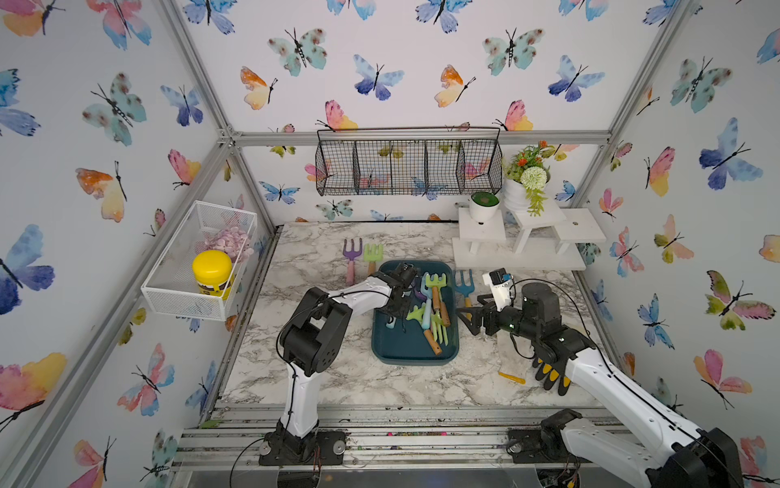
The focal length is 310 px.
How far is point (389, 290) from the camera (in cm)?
70.1
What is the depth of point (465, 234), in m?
1.004
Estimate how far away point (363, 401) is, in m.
0.827
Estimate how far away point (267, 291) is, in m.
1.047
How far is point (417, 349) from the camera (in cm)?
90.5
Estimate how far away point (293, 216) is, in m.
1.245
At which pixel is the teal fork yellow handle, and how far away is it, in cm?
(468, 289), 105.5 cm
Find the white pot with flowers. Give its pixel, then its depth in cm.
(526, 182), 83.2 cm
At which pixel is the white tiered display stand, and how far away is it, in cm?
(547, 240), 119.5 cm
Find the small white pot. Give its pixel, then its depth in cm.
(483, 206), 95.7 cm
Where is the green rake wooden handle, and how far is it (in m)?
(434, 281), 1.046 m
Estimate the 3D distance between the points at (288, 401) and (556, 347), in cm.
52.4
